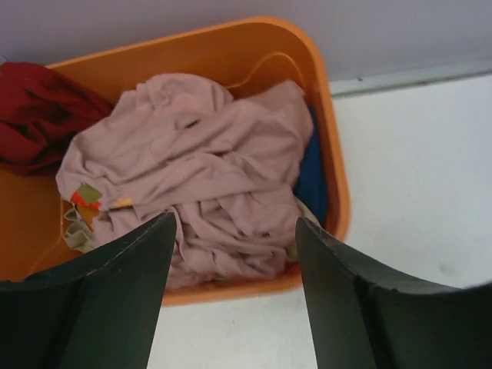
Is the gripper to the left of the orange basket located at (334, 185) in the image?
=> Yes
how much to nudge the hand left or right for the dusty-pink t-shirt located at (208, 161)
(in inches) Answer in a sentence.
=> The TCP must translate sideways to align with the dusty-pink t-shirt located at (208, 161), by 1.4 in left.
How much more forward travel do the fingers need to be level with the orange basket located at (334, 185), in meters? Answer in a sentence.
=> To be level with the orange basket located at (334, 185), the gripper must still advance 0.095 m.
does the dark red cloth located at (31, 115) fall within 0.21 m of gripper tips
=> No
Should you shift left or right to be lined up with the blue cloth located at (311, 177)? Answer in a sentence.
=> To reach the blue cloth located at (311, 177), the hand has to go right.
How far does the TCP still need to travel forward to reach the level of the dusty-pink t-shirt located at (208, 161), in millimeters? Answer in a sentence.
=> The fingertips would draw level with the dusty-pink t-shirt located at (208, 161) after a forward move of 142 mm.
